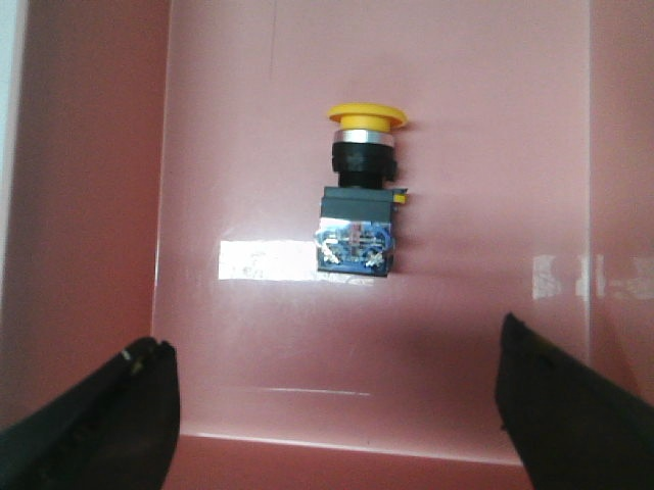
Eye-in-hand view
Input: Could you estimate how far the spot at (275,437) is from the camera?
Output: about 25.7 cm
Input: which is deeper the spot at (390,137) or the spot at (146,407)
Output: the spot at (390,137)
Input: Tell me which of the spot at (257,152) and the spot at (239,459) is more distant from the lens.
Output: the spot at (257,152)
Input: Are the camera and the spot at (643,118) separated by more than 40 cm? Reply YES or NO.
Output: NO
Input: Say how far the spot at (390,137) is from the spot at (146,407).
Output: about 17.5 cm
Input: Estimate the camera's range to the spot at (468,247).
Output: about 25.8 cm
